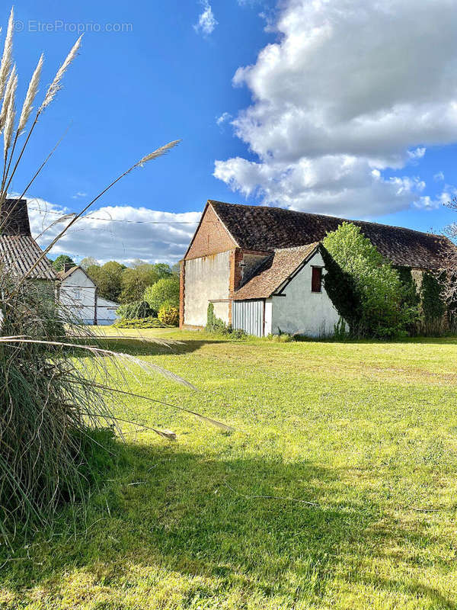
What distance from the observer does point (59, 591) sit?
2.11 m

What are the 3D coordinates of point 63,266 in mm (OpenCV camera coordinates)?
(-1509, -352, 3826)

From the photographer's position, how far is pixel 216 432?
4906 millimetres

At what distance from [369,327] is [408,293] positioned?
2960 millimetres

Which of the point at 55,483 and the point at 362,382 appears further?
the point at 362,382

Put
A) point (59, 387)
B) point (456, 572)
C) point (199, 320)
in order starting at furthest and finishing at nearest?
point (199, 320) > point (59, 387) > point (456, 572)

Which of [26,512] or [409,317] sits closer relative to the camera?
[26,512]

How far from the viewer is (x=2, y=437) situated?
248cm

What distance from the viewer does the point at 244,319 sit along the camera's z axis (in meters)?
22.1

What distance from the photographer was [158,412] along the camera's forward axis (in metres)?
5.77

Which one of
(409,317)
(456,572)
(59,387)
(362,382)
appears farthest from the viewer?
(409,317)

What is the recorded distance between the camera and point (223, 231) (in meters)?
24.5

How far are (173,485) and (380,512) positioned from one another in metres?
1.57

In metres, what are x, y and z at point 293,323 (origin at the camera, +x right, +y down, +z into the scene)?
(3.19, 0.91, 20.48)

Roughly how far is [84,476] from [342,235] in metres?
21.0

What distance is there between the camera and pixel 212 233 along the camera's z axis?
2581cm

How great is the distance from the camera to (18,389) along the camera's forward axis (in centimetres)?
256

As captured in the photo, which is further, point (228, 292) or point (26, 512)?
point (228, 292)

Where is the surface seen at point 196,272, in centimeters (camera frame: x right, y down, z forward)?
(-210, -215, 2780)

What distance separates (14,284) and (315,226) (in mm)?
25993

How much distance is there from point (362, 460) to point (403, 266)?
83.1ft

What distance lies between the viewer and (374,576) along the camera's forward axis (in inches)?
90.4

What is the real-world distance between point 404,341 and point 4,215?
69.4 ft
